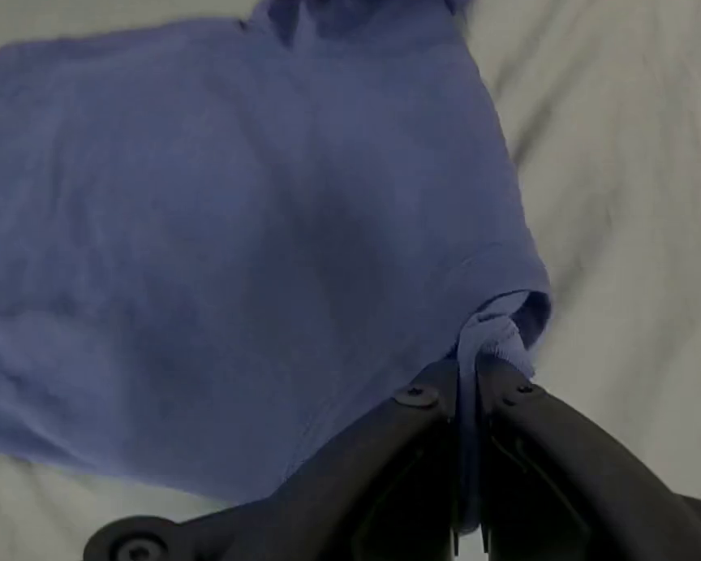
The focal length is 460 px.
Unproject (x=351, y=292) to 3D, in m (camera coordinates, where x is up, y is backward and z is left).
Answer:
(-0.005, -0.202, 0.000)

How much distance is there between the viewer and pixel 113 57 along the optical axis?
323 mm

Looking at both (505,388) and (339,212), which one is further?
(339,212)

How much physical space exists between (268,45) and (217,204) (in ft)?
0.396

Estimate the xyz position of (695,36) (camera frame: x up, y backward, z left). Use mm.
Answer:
(147, -202, -214)

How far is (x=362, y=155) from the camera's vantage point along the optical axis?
0.223 metres

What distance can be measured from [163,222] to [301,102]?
4.03 inches

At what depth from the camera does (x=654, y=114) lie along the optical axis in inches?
7.63

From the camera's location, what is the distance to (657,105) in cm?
19.5

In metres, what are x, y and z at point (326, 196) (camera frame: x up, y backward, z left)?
(0.039, -0.221, 0.012)

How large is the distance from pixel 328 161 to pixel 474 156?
7.3 centimetres

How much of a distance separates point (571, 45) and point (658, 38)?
60 millimetres

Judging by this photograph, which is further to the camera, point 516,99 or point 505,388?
point 516,99

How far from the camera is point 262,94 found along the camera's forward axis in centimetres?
25.9

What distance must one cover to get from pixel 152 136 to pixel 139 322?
11.8cm

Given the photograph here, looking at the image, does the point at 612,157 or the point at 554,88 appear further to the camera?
the point at 554,88

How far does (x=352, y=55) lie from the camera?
0.841 ft

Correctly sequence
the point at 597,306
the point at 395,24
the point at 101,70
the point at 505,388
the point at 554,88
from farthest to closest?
the point at 101,70, the point at 395,24, the point at 554,88, the point at 597,306, the point at 505,388

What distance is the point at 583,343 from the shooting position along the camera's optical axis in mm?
169

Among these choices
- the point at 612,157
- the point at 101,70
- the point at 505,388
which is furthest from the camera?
the point at 101,70

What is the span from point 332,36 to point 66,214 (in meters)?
0.208

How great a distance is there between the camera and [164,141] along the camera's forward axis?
26.7 centimetres

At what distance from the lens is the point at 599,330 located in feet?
0.553
